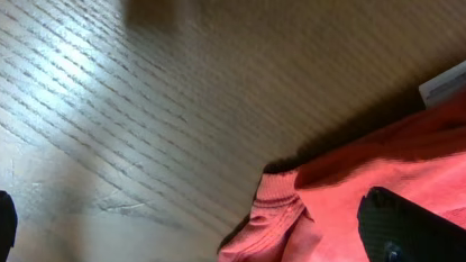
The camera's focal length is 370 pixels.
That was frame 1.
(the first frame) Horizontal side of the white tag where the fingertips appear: left
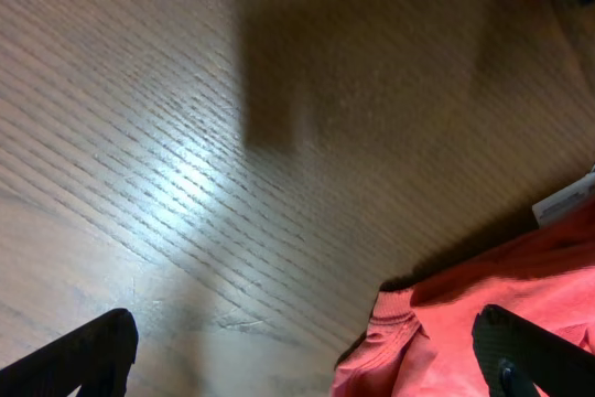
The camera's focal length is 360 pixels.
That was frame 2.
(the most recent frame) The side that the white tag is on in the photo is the right.
